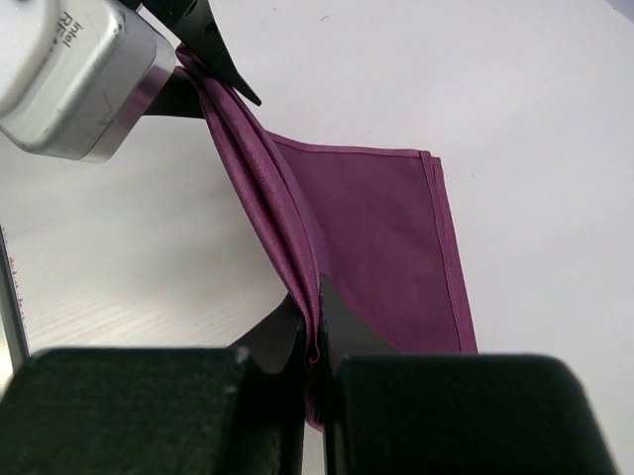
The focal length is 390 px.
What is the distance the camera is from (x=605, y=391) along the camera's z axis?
26.9 centimetres

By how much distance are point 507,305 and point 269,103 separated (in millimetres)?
262

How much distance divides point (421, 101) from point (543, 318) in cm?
22.1

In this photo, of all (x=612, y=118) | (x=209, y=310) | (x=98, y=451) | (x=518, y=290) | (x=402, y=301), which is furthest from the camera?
(x=612, y=118)

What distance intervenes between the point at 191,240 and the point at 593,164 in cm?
36.8

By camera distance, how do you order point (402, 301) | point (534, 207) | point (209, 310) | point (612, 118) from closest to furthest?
point (402, 301)
point (209, 310)
point (534, 207)
point (612, 118)

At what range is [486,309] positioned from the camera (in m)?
0.286

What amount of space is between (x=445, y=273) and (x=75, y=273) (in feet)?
0.832

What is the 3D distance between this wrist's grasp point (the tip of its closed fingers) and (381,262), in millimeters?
108

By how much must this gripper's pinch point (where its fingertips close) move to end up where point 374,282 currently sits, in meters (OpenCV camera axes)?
(0.038, 0.010, 0.091)

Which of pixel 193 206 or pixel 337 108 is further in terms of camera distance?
pixel 337 108

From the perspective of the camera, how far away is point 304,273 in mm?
122

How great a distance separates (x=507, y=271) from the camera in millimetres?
301

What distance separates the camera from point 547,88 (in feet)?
1.316

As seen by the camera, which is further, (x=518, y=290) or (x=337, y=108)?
(x=337, y=108)

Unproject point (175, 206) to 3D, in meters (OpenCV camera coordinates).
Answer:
(-0.110, -0.024, 0.298)

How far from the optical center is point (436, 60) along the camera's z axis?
40.1 cm

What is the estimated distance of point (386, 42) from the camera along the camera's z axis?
40.7 centimetres

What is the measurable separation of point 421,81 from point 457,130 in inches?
2.60

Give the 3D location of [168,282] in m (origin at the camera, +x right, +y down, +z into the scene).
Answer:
(-0.105, 0.032, 0.272)

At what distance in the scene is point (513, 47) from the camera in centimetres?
42.5

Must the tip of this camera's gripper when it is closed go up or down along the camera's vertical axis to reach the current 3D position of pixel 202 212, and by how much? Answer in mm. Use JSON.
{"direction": "up", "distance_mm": 37}

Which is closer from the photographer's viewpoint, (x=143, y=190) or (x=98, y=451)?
(x=98, y=451)

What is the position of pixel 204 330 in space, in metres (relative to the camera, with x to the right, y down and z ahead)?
(-0.076, 0.062, 0.260)

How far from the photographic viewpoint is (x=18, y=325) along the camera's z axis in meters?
0.250

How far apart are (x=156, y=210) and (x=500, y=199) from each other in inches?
11.13

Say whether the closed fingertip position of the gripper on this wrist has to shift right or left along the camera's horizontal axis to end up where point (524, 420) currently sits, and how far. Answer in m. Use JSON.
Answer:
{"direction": "right", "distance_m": 0.019}
